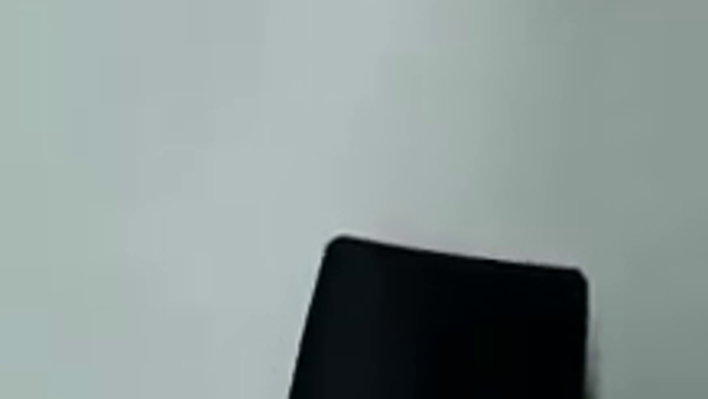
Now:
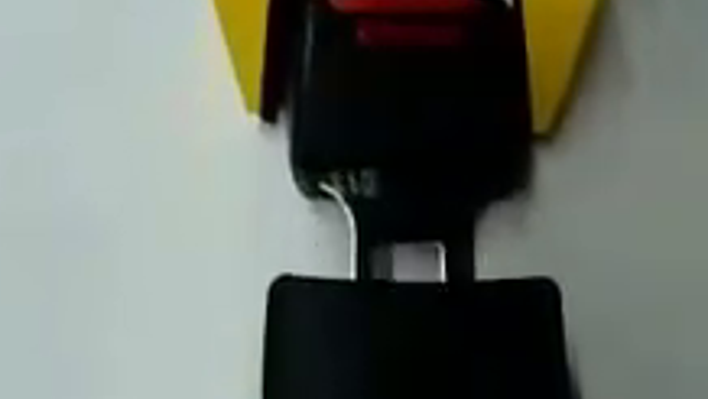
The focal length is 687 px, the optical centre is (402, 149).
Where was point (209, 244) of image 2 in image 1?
[260, 251]
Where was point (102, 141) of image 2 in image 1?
[173, 145]
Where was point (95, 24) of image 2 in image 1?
[183, 43]
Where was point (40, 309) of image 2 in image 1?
[86, 285]
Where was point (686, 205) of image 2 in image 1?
out of view
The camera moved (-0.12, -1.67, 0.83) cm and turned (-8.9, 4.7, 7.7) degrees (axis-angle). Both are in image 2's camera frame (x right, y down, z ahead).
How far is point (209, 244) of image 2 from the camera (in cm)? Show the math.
In image 1: (260, 251)
Lens distortion: small
Without the rotation = (260, 251) rotated by (8.9, -4.7, -7.7) degrees = (210, 167)
Shift in y = 167 - 244 = -77 px
Pixels from centre = 167 - 149 = 18 px
Depth = (focal length · move down - pixels from centre · move ahead) / shift = (687 · (-1.67) - 18 · 0.83) / (-77) = (-1147.29 - 14.94) / (-77) = -1162.23 / (-77) = 15.1 cm
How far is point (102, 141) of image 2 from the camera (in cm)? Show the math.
In image 1: (173, 145)
Lens distortion: too large to triangulate
Depth by eye ≈ 16.3 cm
